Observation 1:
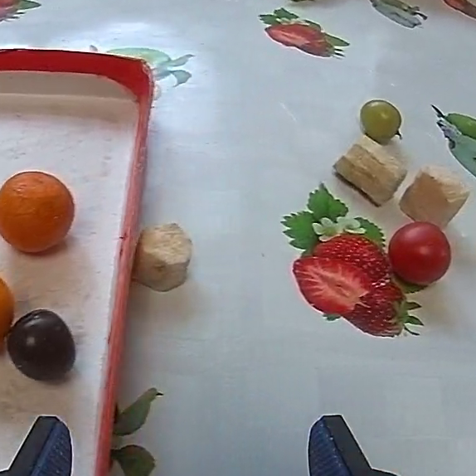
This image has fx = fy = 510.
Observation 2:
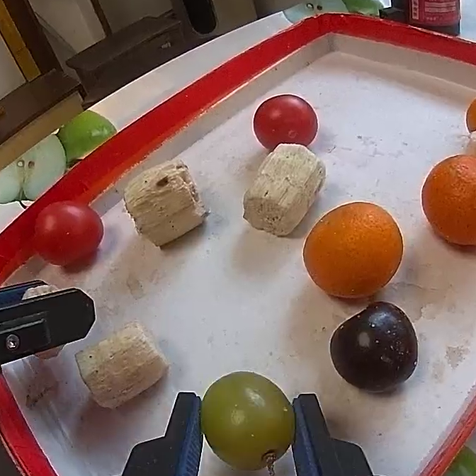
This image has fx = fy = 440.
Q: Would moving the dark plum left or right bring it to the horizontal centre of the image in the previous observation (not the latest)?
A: Right.
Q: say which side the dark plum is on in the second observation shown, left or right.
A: Right.
